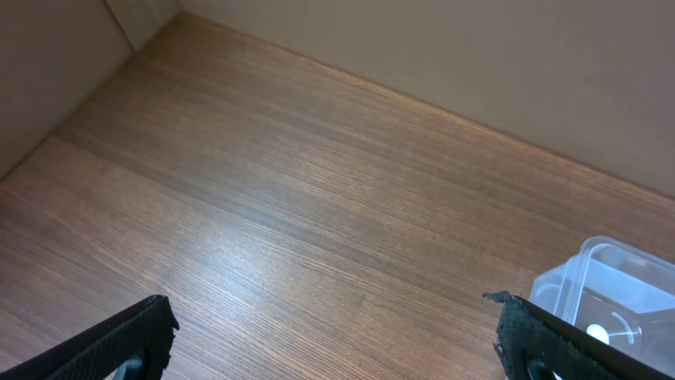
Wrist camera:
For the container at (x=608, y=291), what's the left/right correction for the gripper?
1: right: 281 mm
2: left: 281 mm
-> 1
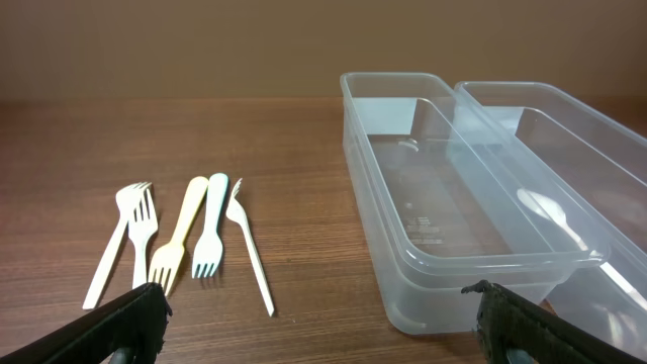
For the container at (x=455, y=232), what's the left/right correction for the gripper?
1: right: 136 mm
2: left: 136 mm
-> 1
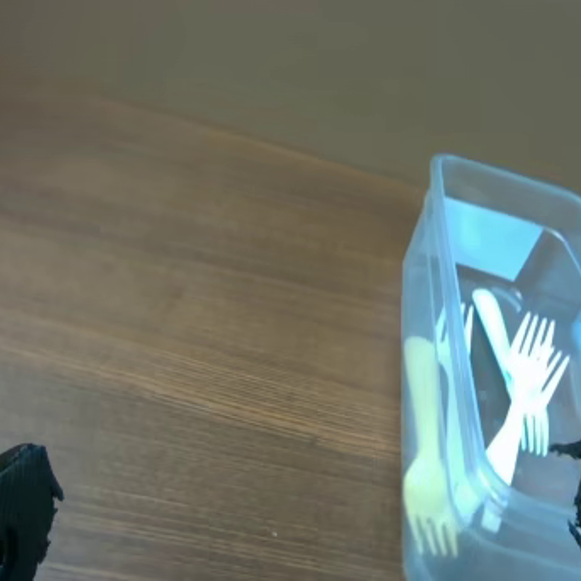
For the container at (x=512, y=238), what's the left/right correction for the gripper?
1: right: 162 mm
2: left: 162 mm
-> 1
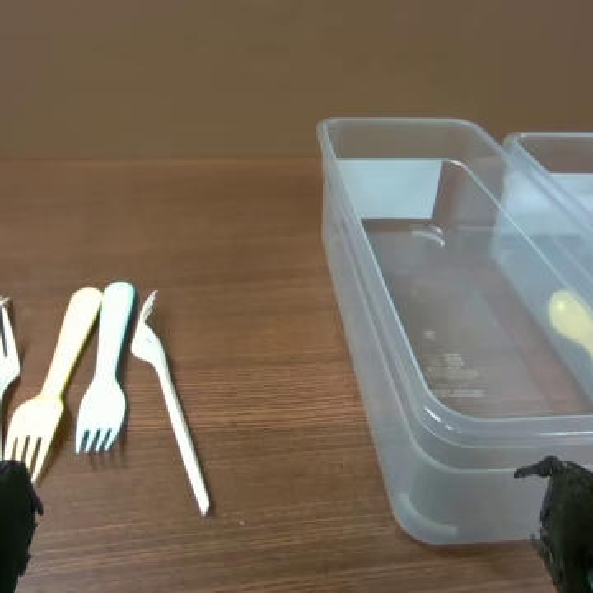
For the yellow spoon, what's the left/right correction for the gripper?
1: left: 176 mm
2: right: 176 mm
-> 2
